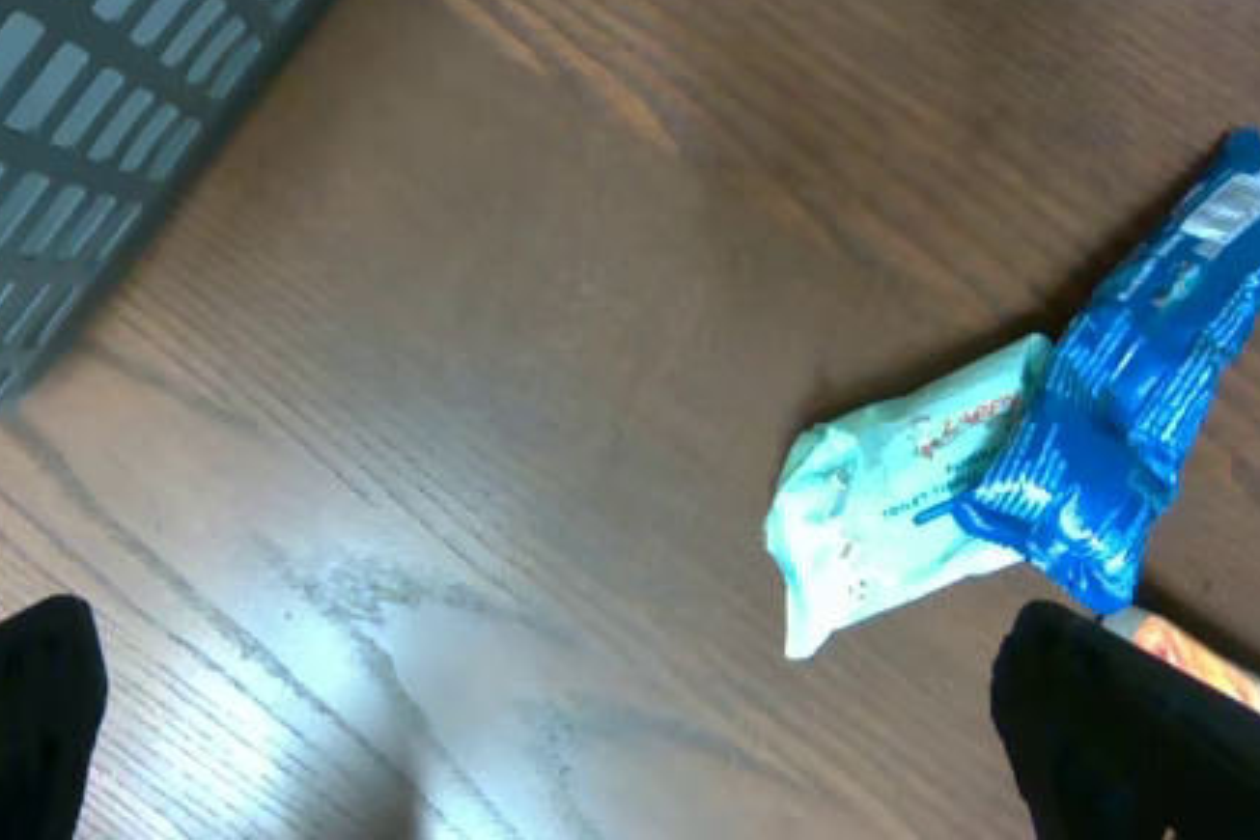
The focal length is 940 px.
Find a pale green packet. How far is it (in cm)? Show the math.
Position in the image: (867, 540)
Opposite edges: (877, 403), (952, 579)
Apparent span = √((952 - 877)² + (579 - 403)²) = 191 px
Real span ≈ 6.5 cm
Depth = focal length · real span / apparent span = 940 · 6.5 / 191 = 32.0 cm
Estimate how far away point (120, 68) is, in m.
0.262
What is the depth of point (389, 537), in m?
0.371
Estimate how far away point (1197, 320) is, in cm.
31.4
